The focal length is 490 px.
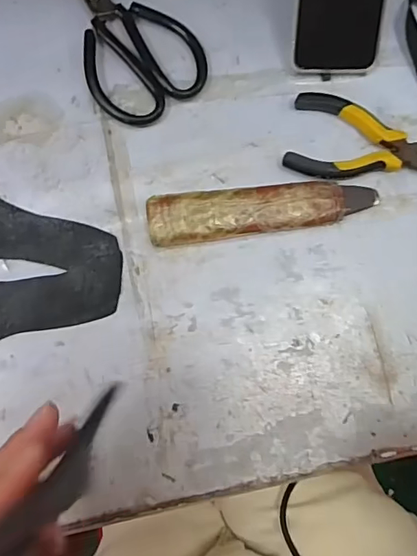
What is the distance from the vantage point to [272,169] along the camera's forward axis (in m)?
0.42

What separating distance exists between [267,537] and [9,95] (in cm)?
47.8

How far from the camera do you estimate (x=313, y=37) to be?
0.41 metres

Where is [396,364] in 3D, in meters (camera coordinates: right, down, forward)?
(0.155, 0.071, 0.410)

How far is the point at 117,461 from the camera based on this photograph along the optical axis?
1.256 ft

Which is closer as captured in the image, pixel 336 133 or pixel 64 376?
pixel 64 376

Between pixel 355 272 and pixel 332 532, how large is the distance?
9.90 inches

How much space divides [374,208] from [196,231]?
0.511 ft

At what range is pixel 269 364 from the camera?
0.40 m

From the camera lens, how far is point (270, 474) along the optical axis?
389 mm

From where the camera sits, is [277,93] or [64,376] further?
[277,93]

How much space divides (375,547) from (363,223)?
311 millimetres

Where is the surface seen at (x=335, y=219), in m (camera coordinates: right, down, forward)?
(0.104, -0.048, 0.406)

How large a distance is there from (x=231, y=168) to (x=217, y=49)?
11.2 cm

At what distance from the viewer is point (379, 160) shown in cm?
41.1

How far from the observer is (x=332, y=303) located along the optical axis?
1.341 ft

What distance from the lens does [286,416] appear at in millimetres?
396

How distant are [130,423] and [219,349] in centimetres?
9.0

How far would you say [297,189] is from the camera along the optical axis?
15.79 inches

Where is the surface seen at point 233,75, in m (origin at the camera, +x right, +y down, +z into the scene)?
(0.022, -0.174, 0.421)
